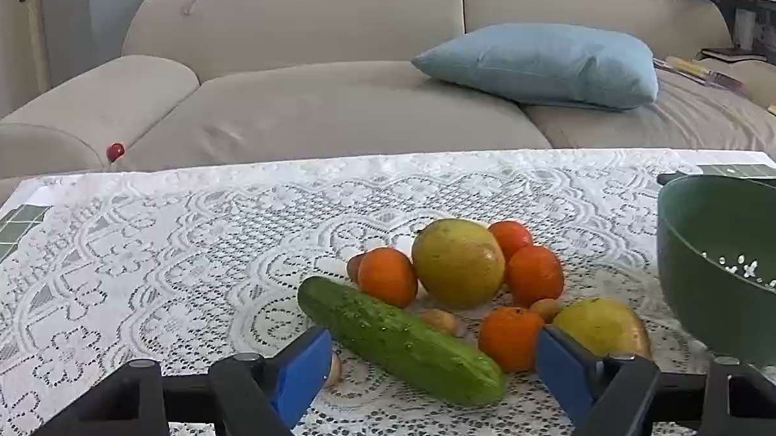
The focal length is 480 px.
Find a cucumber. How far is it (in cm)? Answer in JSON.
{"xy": [398, 347], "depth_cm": 27.4}
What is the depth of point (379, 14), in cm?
122.3
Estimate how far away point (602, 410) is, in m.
0.077
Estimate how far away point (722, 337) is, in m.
0.265
